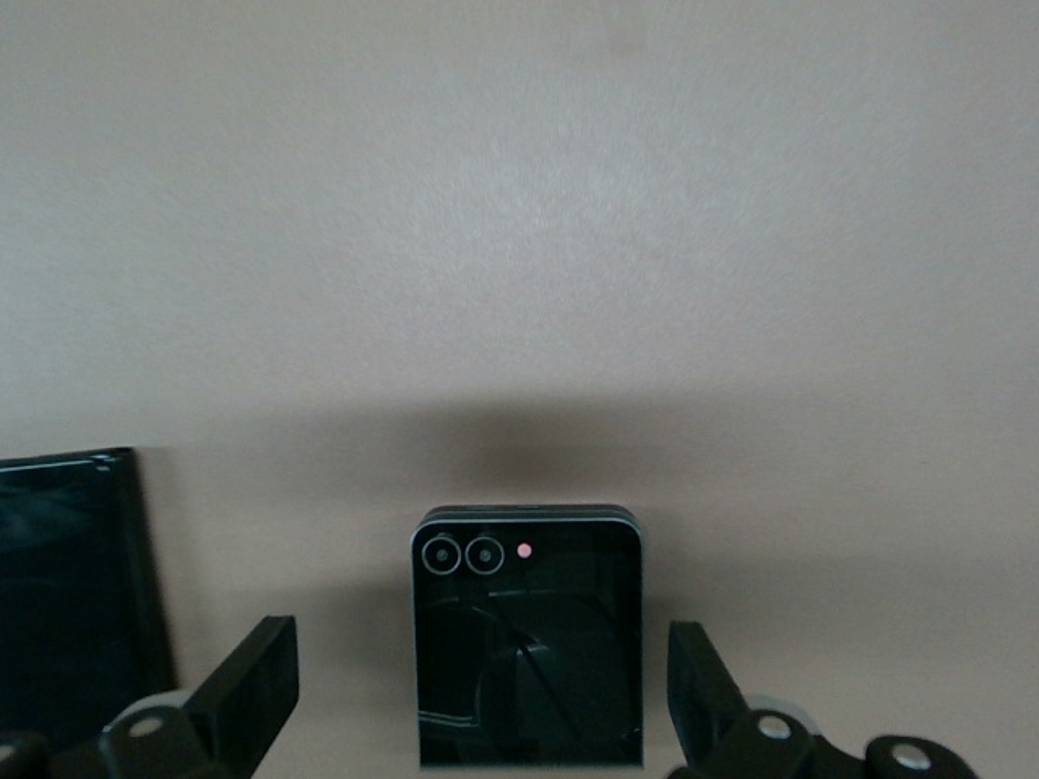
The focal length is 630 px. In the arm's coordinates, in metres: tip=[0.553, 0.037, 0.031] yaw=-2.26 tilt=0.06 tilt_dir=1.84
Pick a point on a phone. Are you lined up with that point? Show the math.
Phone: at (526, 636)
Spot straight below the gripper: (490, 607)
Offset right in the picture ≈ 0.010 m
Offset up in the picture ≈ -0.010 m
Picture right, in the arm's axes = (cos(yaw), sin(yaw)) = (cos(-2.26), sin(-2.26)) = (-0.636, -0.772)
Picture up, in the arm's axes = (-sin(yaw), cos(yaw)) = (0.772, -0.636)
Move = offset right × picture right + offset up × picture up = 0.010 × (-0.636, -0.772) + (-0.010) × (0.772, -0.636) = (-0.014, -0.001) m
New position = tip + move = (0.553, 0.037) + (-0.014, -0.001) = (0.539, 0.036) m
Length of the move = √((-0.014)² + (-0.001)²) = 0.014 m
Lined up (within 0.02 m)? 0.014 < 0.02, so yes
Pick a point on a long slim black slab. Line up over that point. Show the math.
Long slim black slab: at (73, 593)
Spot straight below the gripper: (490, 607)
Offset right in the picture ≈ -0.132 m
Offset up in the picture ≈ -0.001 m
Picture right, in the arm's axes = (cos(yaw), sin(yaw)) = (cos(-2.26), sin(-2.26)) = (-0.636, -0.772)
Picture up, in the arm's axes = (-sin(yaw), cos(yaw)) = (0.772, -0.636)
Move = offset right × picture right + offset up × picture up = -0.132 × (-0.636, -0.772) + (-0.001) × (0.772, -0.636) = (0.083, 0.103) m
New position = tip + move = (0.553, 0.037) + (0.083, 0.103) = (0.636, 0.140) m
Length of the move = √(0.083² + 0.103²) = 0.132 m
Already lined up (within 0.02 m)? 0.132 ≥ 0.02, so no
